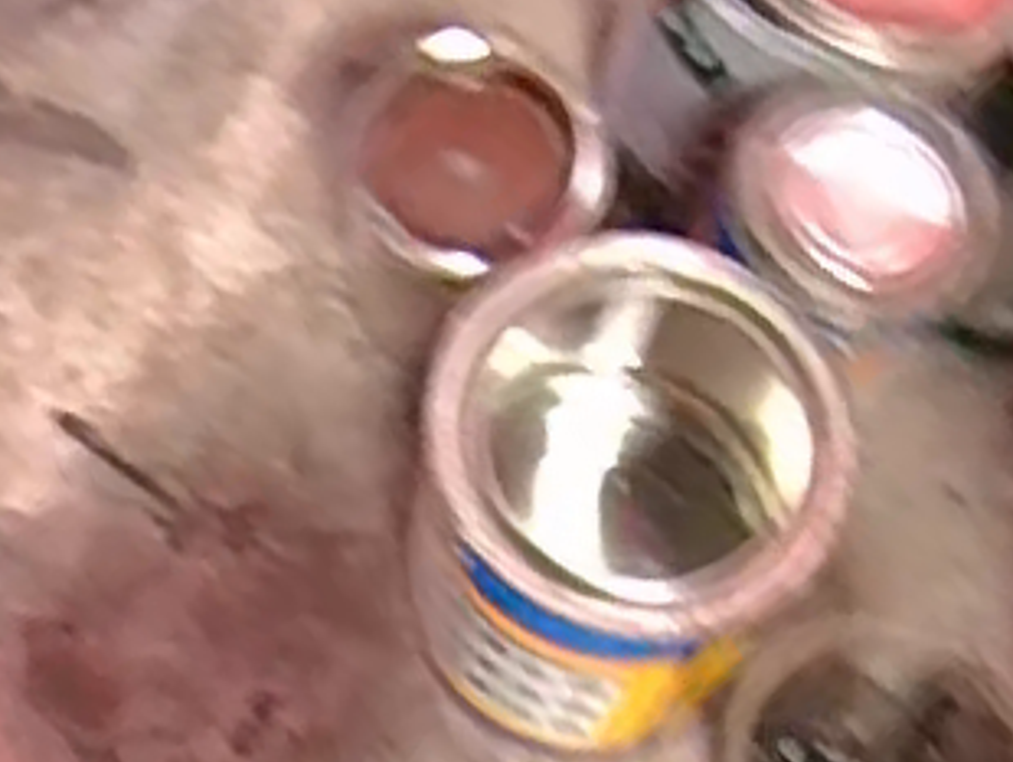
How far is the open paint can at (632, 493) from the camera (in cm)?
51.7
